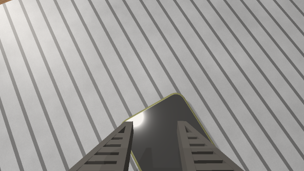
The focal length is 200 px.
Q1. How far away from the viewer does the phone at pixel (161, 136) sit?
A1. 180 mm

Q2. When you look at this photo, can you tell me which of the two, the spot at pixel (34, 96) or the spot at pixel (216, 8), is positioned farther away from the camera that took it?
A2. the spot at pixel (216, 8)

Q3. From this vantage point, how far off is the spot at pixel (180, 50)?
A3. 216 mm

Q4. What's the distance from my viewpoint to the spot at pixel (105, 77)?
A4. 206 mm

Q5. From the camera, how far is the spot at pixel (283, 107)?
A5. 196 mm

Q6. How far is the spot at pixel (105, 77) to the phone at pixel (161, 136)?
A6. 85 mm

